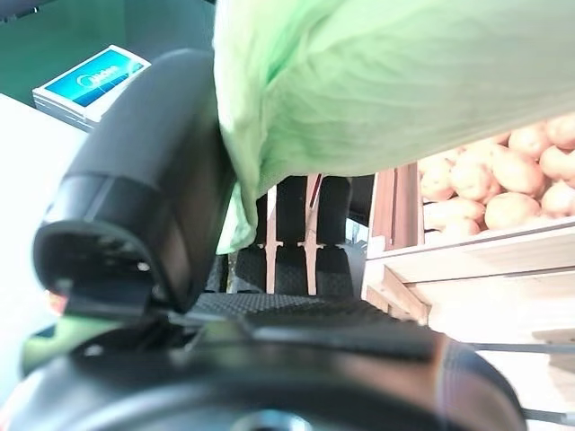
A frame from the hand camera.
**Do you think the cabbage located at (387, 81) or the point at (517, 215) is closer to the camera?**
The cabbage located at (387, 81), I think.

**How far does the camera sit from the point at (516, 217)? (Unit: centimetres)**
Around 32.2 centimetres.

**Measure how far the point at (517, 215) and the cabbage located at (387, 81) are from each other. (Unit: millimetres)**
roughly 363 millimetres

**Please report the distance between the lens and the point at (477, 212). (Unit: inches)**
14.0 inches, roughly.

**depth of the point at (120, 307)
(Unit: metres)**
0.054 metres.

